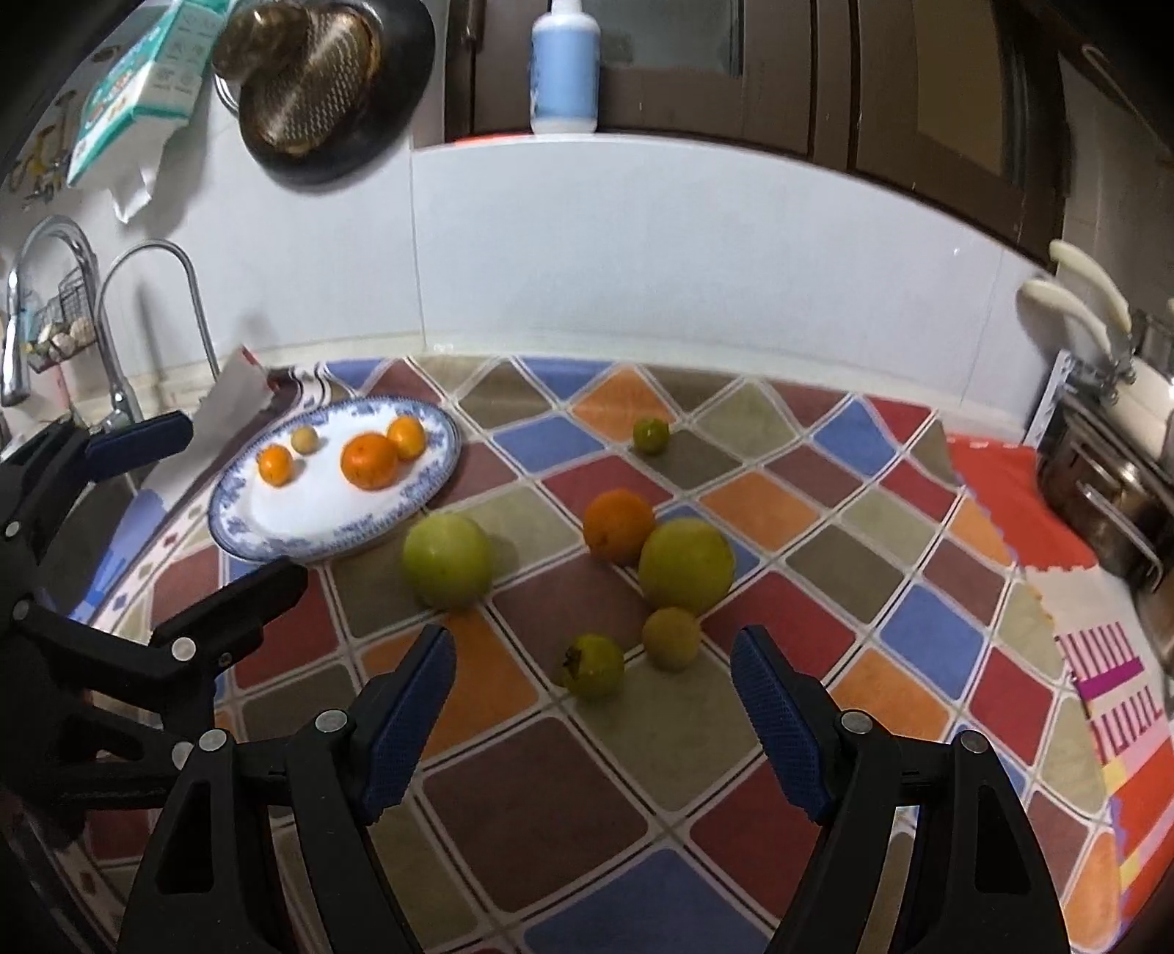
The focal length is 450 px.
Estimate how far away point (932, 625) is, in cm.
21.5
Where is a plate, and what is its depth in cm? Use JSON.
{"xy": [315, 518], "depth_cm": 27.2}
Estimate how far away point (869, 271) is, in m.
0.318
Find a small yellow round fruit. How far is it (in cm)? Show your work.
Location: (670, 634)
Opposite edges: (642, 633), (700, 644)
Size in the image = sqrt((700 - 642)**2 + (644 - 633)**2) = 59 px
Actual size ~ 2.7 cm
Distance = focal length * actual size / size in the image = 450 * 2.7 / 59 = 20.6 cm
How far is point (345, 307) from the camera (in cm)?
38.4
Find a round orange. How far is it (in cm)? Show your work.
Location: (617, 521)
Opposite edges: (600, 559), (633, 492)
Size in the image = sqrt((633 - 600)**2 + (559 - 492)**2) = 75 px
Actual size ~ 4.0 cm
Distance = focal length * actual size / size in the image = 450 * 4.0 / 75 = 24.0 cm
